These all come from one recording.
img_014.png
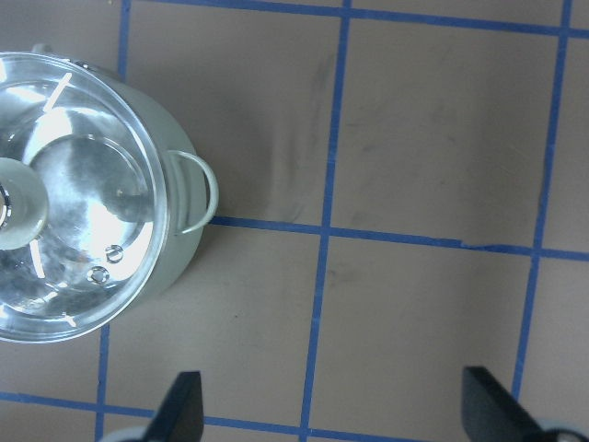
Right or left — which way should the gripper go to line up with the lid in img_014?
left
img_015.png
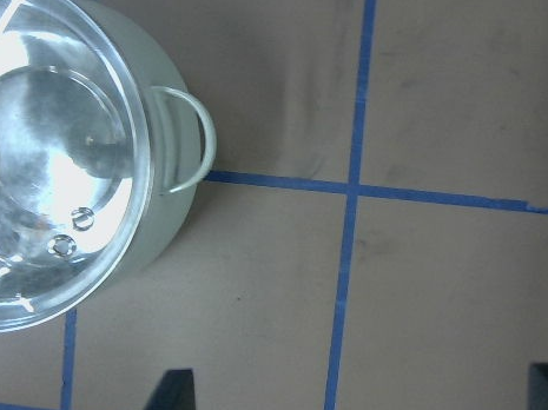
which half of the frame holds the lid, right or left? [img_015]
left
